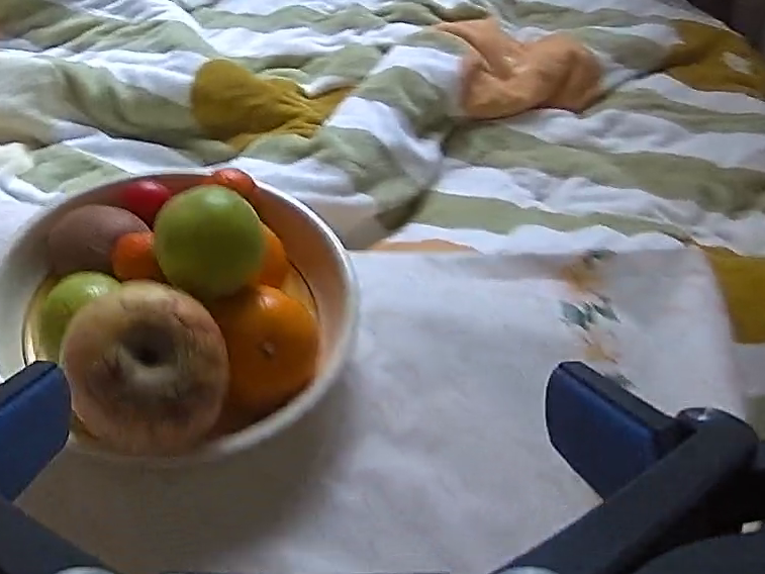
Prompt: Is the round green fruit @ column 210, row 232 narrow enough to fit between the fingers when they open to 100 mm? Reply YES or NO.
Response: YES.

Prompt: To drag the round green fruit @ column 210, row 232 across to the large orange @ column 272, row 338, does it go up or down in the image?
Response: down

Prompt: Which way must the round green fruit @ column 210, row 232 move to be centred horizontally in the photo, right or left?
Response: right

